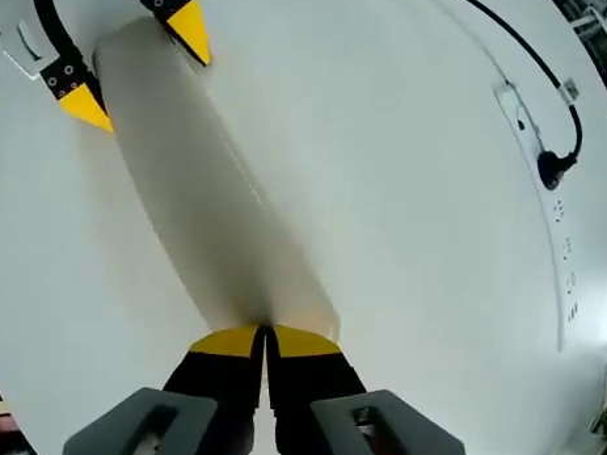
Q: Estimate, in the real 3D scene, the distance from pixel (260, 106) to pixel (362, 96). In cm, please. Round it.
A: roughly 7 cm
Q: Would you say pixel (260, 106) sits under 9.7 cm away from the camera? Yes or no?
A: no
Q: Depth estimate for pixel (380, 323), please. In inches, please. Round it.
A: roughly 6 in
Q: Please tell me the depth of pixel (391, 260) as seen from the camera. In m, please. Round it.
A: roughly 0.16 m
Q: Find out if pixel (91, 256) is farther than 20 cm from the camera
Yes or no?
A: no
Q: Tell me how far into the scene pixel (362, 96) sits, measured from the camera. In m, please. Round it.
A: roughly 0.17 m
